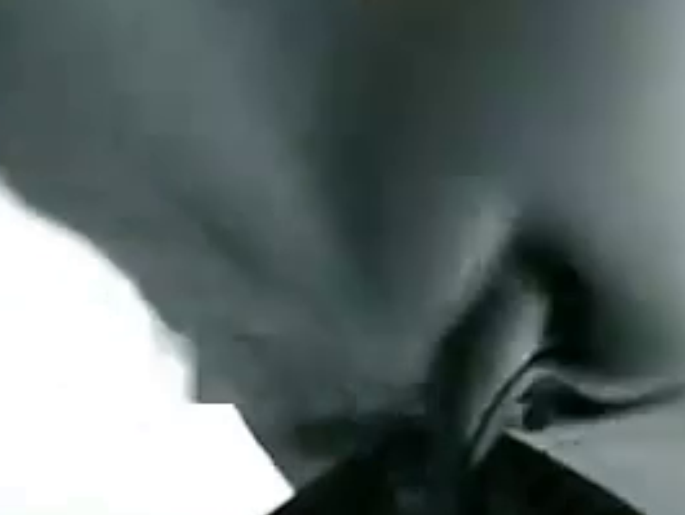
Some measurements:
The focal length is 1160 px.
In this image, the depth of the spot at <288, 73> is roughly 5 in.
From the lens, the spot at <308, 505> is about 5 in away.
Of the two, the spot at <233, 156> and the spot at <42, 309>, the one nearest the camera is the spot at <233, 156>.
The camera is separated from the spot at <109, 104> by 5 in.
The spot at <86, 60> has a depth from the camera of 5 in.
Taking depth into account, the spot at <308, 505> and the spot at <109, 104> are 2 in apart.
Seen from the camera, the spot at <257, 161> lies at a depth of 5 in.
